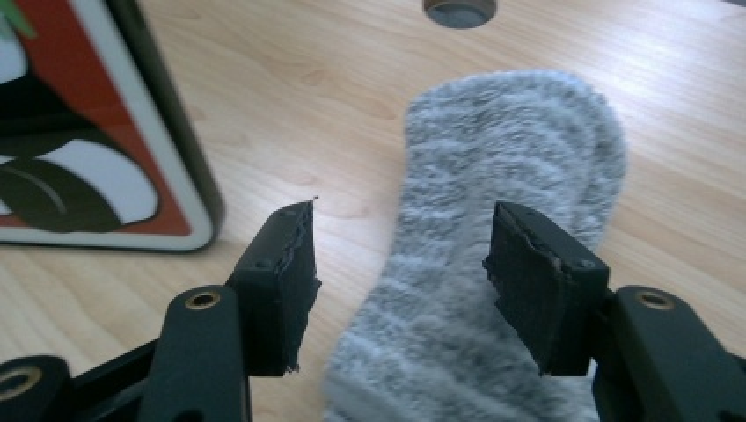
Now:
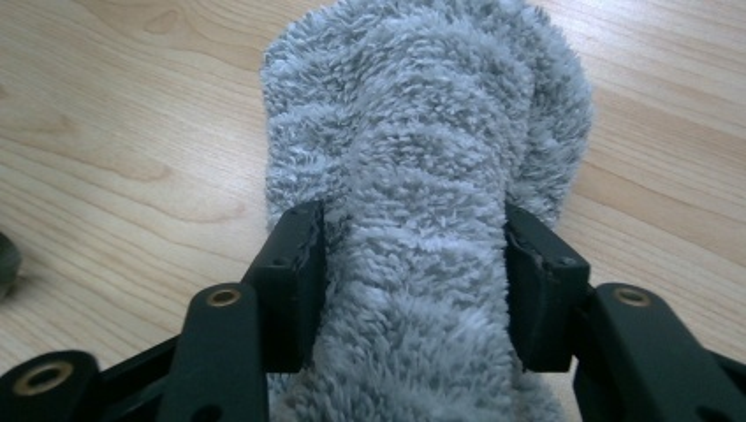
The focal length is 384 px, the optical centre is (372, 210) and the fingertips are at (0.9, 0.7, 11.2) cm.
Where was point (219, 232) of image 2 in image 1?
[351, 226]
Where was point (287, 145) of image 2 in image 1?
[423, 163]
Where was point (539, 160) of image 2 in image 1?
[594, 191]
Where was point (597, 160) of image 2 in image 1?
[631, 204]
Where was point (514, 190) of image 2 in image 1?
[578, 209]
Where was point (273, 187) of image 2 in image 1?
[409, 190]
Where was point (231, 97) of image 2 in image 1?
[361, 134]
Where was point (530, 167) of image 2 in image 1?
[589, 195]
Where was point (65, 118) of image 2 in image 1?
[244, 136]
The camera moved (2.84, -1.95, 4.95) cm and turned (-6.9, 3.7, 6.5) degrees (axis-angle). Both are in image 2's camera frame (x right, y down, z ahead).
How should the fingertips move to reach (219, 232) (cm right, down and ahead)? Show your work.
Same point in image 1: (351, 226)
Lens distortion: small
Without the rotation = (351, 226) rotated by (6.9, -3.7, -6.5) degrees = (325, 183)
Parallax in x = 325 − 219 = 106 px
Pixels from centre = 325 − 372 = -47 px
Depth = (focal length × move right − pixels from centre × move ahead) ÷ parallax = (384 × 2.84 − (-47) × 4.95) ÷ 106 = (1090.56 − (-232.65)) ÷ 106 = 1323.21 ÷ 106 = 12.5 cm
Right of the camera = (x − centre x) × depth ÷ focal length = (219 − 372) × 12.5 ÷ 384 = -5.0 cm
Down from the camera = (y − centre y) × depth ÷ focal length = (232 − 210) × 12.5 ÷ 384 = 0.7 cm
Offset = (right, down, depth) − fingertips = (-5.0, 0.7, 12.5) − (0.9, 0.7, 11.2) = (-5.9, 0.0, 1.3) cm
Is that point where the fingertips would close? no
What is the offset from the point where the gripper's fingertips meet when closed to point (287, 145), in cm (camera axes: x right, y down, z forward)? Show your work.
Same point in image 1: (423, 163)
Lens distortion: small
Without the rotation = (423, 163) rotated by (6.9, -3.7, -6.5) degrees = (390, 111)
Parallax in x = 390 − 287 = 103 px
Pixels from centre = 390 − 372 = 18 px
Depth = (focal length × move right − pixels from centre × move ahead) ÷ parallax = (384 × 2.84 − 18 × 4.95) ÷ 103 = (1090.56 − 89.1) ÷ 103 = 1001.46 ÷ 103 = 9.7 cm
Right of the camera = (x − centre x) × depth ÷ focal length = (287 − 372) × 9.7 ÷ 384 = -2.1 cm
Down from the camera = (y − centre y) × depth ÷ focal length = (145 − 210) × 9.7 ÷ 384 = -1.6 cm
Offset = (right, down, depth) − fingertips = (-2.1, -1.6, 9.7) − (0.9, 0.7, 11.2) = (-3.0, -2.3, -1.5) cm
Is that point where the fingertips would close? no
